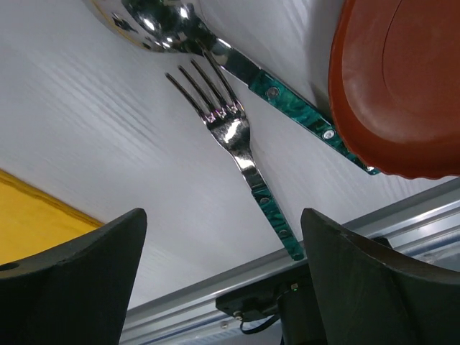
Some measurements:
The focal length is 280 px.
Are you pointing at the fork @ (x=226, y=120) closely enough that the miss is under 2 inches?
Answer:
yes
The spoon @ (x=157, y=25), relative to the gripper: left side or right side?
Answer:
I'm going with left.
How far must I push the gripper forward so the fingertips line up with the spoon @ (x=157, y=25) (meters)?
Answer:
0.050 meters along the approach axis.
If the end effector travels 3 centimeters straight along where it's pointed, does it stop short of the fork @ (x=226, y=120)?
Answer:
yes
